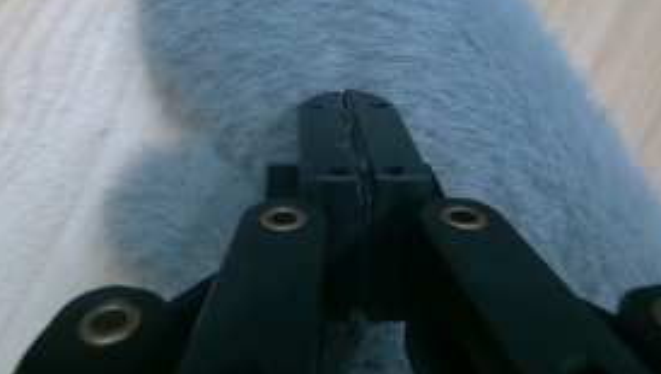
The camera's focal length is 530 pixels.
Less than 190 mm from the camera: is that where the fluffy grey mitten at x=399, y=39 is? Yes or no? Yes
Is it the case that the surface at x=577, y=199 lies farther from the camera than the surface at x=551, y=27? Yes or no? No
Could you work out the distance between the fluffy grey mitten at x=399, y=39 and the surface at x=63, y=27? 82 mm
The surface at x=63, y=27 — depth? 121 mm
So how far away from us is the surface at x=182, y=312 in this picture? 68 mm
